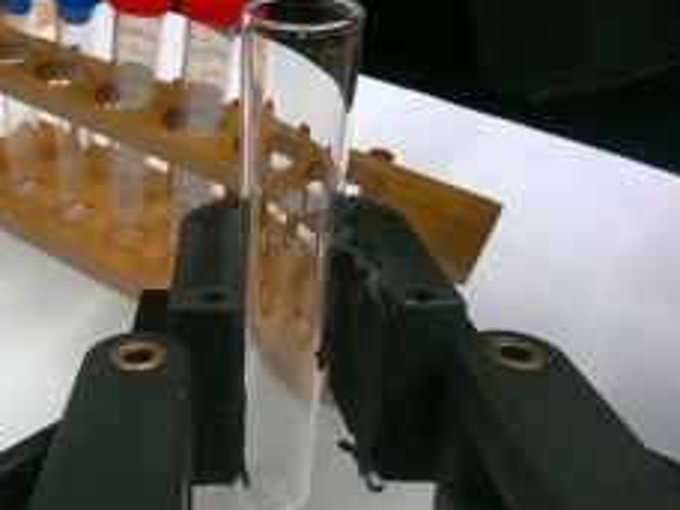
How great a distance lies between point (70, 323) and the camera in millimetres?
251

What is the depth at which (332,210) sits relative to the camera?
0.08m

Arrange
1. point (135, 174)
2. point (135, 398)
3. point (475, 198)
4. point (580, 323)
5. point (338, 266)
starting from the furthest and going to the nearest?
point (580, 323) > point (135, 174) > point (475, 198) > point (338, 266) > point (135, 398)

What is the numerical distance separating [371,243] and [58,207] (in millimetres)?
232

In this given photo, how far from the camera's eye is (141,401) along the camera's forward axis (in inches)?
2.44

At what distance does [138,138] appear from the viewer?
21.4 centimetres

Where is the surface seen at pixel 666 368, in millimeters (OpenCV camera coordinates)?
(132, 46, 295)

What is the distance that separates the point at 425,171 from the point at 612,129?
564mm

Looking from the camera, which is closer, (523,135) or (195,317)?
(195,317)

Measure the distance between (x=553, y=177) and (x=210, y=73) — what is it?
0.814ft

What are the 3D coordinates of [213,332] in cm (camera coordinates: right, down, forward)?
(-1.5, 0.9, 7.4)

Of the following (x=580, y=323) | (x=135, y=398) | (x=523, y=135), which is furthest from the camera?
(x=523, y=135)

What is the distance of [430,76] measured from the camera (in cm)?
95.5

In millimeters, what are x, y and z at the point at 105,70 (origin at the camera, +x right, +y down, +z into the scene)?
(-91, -72, 239)

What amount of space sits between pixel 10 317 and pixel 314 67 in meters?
0.23

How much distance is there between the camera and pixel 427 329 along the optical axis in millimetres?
78

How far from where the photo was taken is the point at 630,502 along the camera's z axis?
0.06 meters

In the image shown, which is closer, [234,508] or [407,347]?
[407,347]

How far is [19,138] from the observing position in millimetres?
272

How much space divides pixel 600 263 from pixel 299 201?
294 mm

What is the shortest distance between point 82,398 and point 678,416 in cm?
26.8

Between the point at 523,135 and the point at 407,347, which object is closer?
the point at 407,347

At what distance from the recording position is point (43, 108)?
0.736 ft
